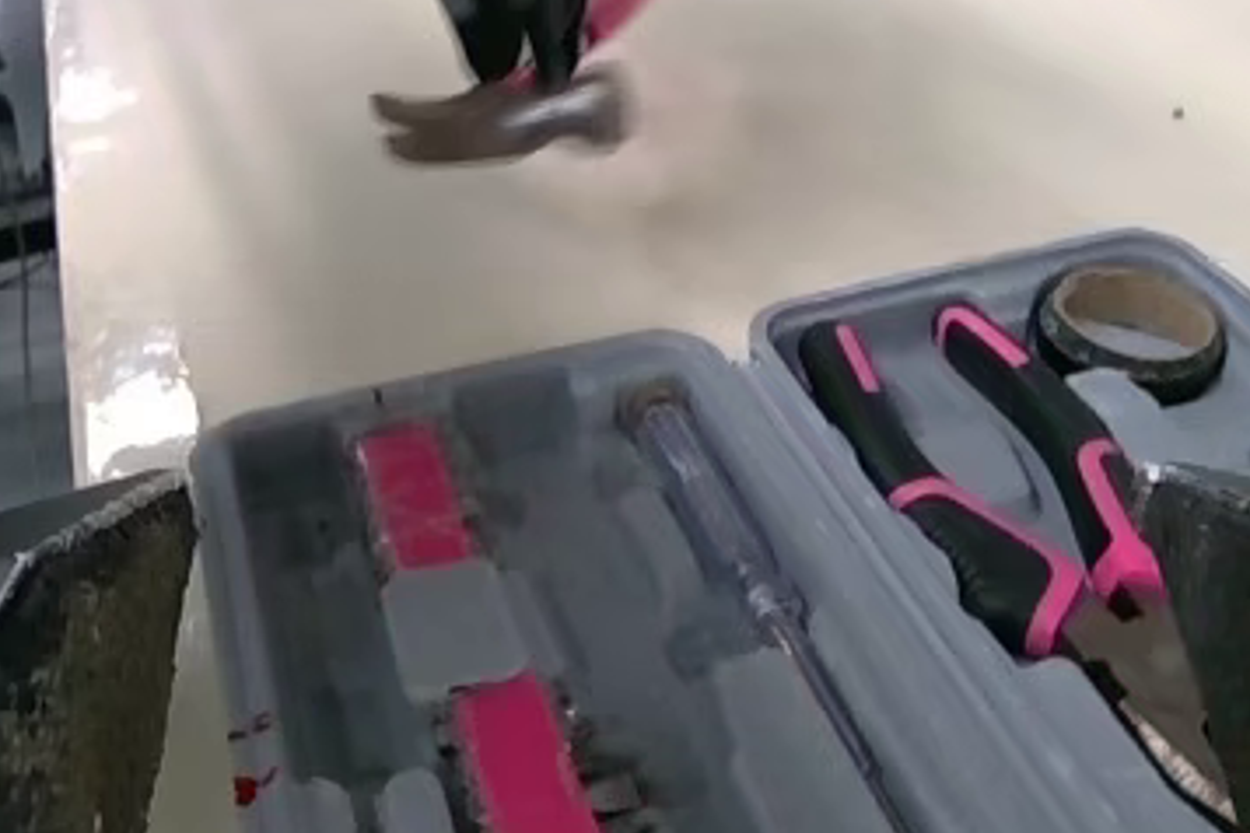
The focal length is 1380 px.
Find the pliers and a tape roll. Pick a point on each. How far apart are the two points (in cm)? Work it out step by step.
Pliers: at (1101, 614), depth ≈ 24.6 cm
Tape roll: at (1108, 316), depth ≈ 31.9 cm
Difference in the image plane ≈ 6.7 cm
Depth difference = 31.9 − 24.6 = 7.3 cm
Distance = √(difference in the image plane² + depth difference²) = √(6.7² + 7.3²) = 9.9 cm
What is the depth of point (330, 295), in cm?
37.6
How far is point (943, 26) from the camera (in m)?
0.482
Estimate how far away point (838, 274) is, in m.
0.360
